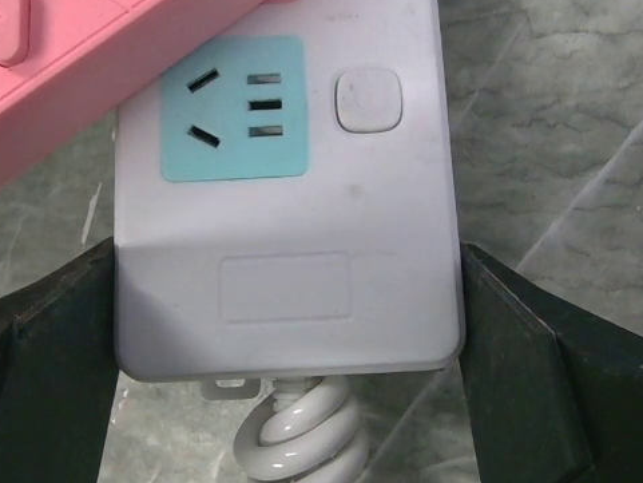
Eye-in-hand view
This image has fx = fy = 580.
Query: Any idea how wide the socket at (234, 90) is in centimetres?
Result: 3.2 cm
